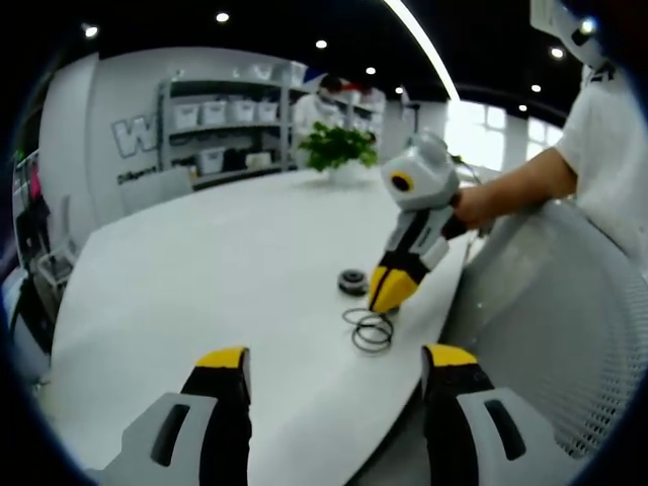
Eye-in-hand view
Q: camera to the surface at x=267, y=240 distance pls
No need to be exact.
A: About 0.4 meters.
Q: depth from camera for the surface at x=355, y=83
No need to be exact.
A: About 3.4 meters.
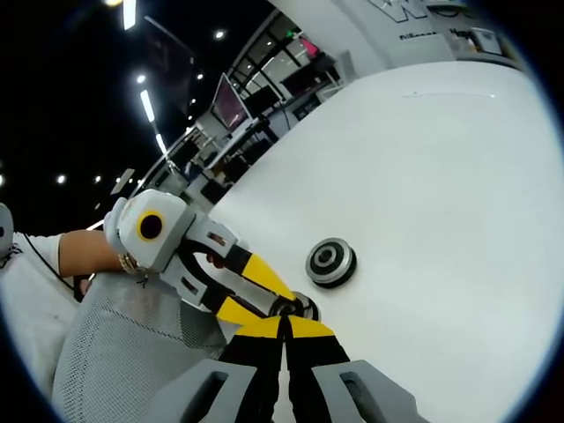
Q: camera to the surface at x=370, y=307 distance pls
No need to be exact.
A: About 0.1 meters.
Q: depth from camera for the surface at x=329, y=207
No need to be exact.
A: About 0.2 meters.
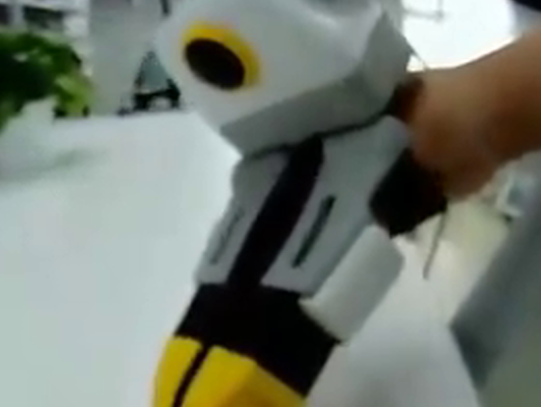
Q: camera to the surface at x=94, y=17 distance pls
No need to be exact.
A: About 4.6 meters.
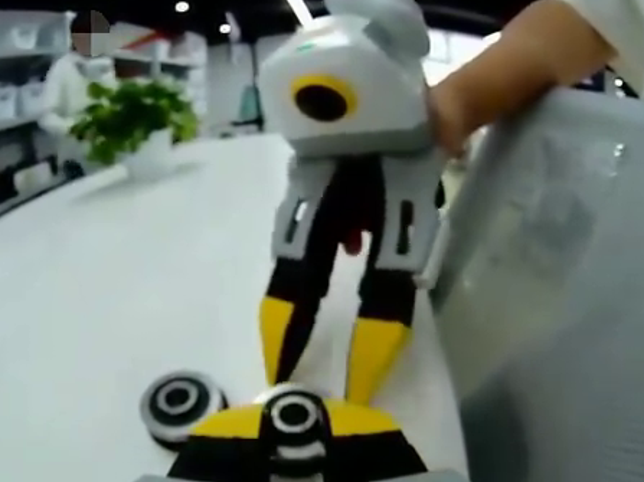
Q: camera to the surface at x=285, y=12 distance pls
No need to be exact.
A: About 3.9 meters.
